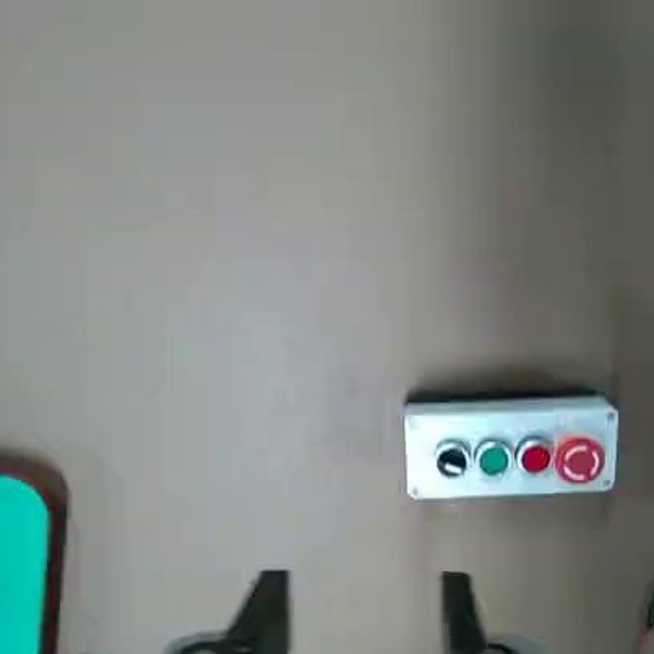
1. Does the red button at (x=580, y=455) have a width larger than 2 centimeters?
Yes.
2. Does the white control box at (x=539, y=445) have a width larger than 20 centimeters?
No.
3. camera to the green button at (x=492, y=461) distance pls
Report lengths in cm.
About 49.7 centimeters.
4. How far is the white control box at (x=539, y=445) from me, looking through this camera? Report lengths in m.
About 0.496 meters from the camera.
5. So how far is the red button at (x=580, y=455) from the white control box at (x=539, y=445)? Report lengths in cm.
3.2 centimeters or so.
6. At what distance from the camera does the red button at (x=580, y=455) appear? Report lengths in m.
0.487 meters from the camera.
